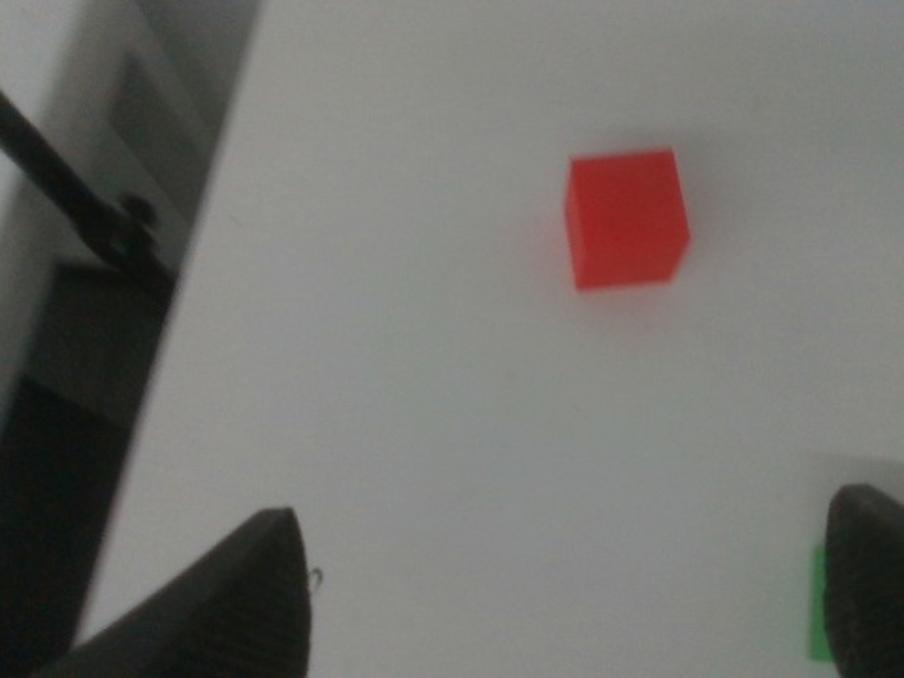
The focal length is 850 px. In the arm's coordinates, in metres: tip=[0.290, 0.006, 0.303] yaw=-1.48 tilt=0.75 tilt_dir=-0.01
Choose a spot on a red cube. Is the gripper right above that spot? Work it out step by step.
Red cube: pixel (626, 219)
Going straight down, the gripper lands at: (510, 643)
Gap right in the picture ~ 0.052 m
Gap up in the picture ~ 0.177 m
Picture right, in the arm's axes = (cos(yaw), sin(yaw)) = (cos(-1.48), sin(-1.48)) = (0.091, -0.996)
Picture up, in the arm's axes = (-sin(yaw), cos(yaw)) = (0.996, 0.091)
Move = gap right * picture right + gap up * picture up = 0.052 * (0.091, -0.996) + 0.177 * (0.996, 0.091) = (0.181, -0.036) m
New position = tip + move = (0.290, 0.006) + (0.181, -0.036) = (0.471, -0.030) m
Distance to move = sqrt(0.181**2 + (-0.036)**2) = 0.185 m
Lined up (within 0.02 m)? 0.185 >= 0.02, so no
